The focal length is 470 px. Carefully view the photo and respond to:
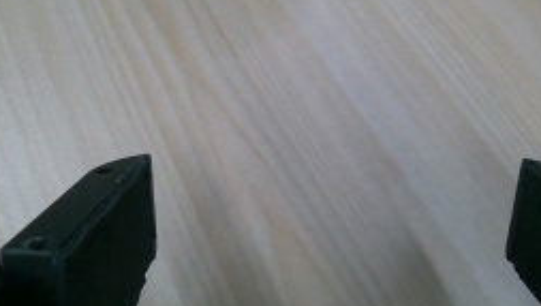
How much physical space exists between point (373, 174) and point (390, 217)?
0.044 ft

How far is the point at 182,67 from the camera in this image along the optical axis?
5.90 inches

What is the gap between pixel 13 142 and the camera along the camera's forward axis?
0.465 feet

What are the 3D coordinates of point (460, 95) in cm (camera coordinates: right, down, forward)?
(6.1, -1.8, 14.5)

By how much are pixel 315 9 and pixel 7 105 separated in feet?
0.34

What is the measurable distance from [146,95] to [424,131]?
8.7 centimetres

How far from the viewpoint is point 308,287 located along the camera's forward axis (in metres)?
0.13

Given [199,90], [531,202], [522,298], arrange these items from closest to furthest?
[531,202] → [522,298] → [199,90]

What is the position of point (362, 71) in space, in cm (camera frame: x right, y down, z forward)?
(3.0, -2.6, 14.9)

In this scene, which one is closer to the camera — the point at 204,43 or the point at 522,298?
the point at 522,298

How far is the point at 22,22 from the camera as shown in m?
0.16

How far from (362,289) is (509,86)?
0.08 m

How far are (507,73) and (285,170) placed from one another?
0.08 metres

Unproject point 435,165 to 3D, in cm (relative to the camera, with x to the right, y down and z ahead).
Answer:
(4.9, 0.4, 13.7)

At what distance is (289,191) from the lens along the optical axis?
0.14 m

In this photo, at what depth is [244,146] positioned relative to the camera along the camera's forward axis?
14.0 centimetres

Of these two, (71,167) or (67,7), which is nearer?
(71,167)

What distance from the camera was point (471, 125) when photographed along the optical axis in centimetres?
14.2

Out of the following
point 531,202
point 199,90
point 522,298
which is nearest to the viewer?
point 531,202

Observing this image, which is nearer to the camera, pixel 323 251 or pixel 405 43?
pixel 323 251

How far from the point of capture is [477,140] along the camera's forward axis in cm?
14.0

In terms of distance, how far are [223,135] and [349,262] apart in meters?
0.05

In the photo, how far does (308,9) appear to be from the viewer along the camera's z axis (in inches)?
6.19
